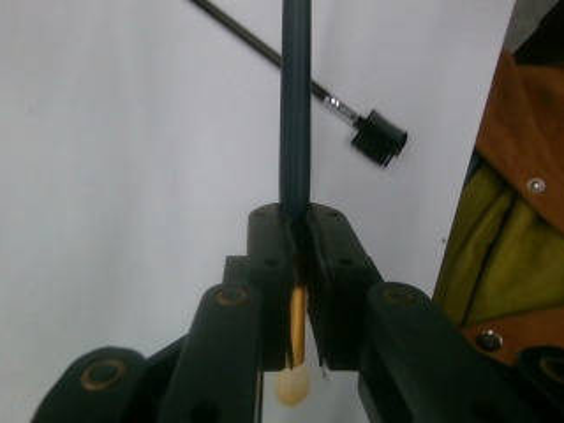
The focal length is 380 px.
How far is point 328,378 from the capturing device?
190 millimetres

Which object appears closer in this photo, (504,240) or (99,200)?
(99,200)

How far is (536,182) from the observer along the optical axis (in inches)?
10.27

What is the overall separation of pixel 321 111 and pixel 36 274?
0.536 feet

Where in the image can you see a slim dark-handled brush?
(293, 106)

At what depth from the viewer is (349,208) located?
20.2 centimetres

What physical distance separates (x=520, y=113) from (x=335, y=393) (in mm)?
235

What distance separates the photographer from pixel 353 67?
21.1 centimetres

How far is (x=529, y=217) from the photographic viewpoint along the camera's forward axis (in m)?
0.261

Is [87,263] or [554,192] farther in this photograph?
[554,192]

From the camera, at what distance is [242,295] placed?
6.7 cm

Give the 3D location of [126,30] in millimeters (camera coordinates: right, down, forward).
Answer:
(-81, -93, 192)

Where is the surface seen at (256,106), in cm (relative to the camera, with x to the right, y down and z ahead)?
(-1.4, -5.5, 19.9)

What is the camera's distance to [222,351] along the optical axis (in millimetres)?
54

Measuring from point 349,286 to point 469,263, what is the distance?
0.751ft

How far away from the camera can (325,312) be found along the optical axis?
0.075m

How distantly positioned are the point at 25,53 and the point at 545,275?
1.060 feet
